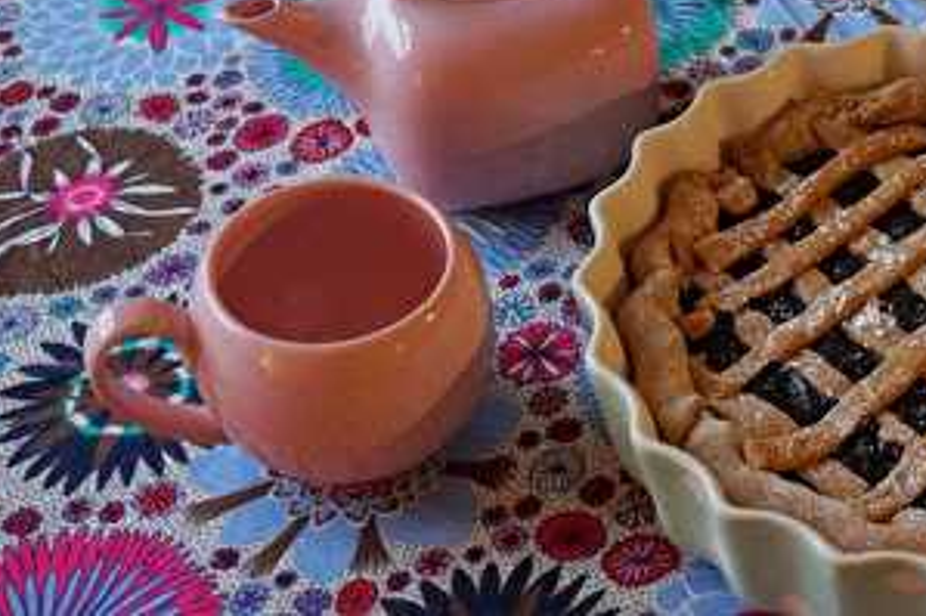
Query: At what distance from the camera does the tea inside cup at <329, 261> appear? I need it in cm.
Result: 96 cm
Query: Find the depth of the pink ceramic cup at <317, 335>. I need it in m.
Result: 0.96 m
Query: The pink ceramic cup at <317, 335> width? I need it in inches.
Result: 5 in
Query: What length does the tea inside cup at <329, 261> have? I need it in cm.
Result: 8 cm
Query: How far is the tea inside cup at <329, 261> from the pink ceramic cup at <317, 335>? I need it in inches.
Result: 1 in
